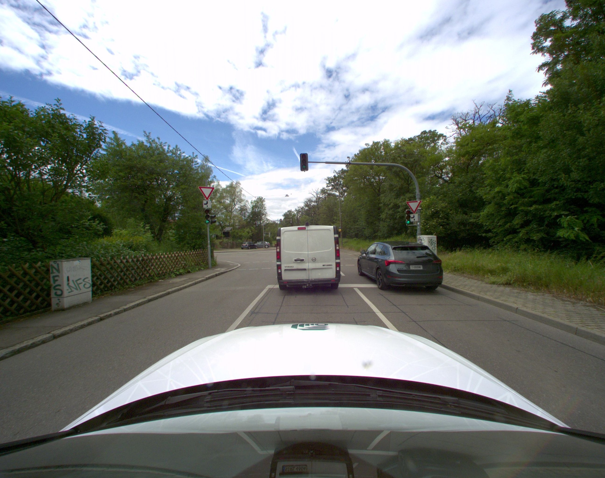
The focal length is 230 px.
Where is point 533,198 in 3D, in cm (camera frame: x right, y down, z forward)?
(968, -165, 965)

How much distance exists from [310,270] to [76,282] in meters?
5.56

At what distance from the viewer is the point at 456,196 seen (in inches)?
599

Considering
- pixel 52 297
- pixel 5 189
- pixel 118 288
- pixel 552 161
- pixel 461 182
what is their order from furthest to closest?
1. pixel 461 182
2. pixel 552 161
3. pixel 118 288
4. pixel 52 297
5. pixel 5 189

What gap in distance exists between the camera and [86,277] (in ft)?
18.3

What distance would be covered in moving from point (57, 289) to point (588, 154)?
15.3 m

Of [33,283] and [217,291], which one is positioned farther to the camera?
[217,291]

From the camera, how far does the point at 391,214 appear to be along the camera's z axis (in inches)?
848

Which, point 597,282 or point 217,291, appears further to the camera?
point 217,291

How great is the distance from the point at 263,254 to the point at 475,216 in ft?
59.5

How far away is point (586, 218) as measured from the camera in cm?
845

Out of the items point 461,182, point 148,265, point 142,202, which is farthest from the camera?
point 461,182

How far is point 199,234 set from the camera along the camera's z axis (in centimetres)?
1305

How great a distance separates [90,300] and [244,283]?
402 centimetres

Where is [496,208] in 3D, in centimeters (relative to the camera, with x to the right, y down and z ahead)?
(994, -152, 1189)

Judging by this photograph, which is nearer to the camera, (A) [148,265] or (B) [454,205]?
(A) [148,265]

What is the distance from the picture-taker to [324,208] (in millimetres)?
64149

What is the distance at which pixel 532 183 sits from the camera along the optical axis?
36.1ft

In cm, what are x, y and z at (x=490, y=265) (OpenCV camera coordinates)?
(579, 88, 712)

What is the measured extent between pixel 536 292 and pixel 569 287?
1.89 ft

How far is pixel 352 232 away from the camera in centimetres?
3880

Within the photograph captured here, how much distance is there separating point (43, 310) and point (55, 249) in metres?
1.64

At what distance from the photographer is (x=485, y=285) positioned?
648 centimetres
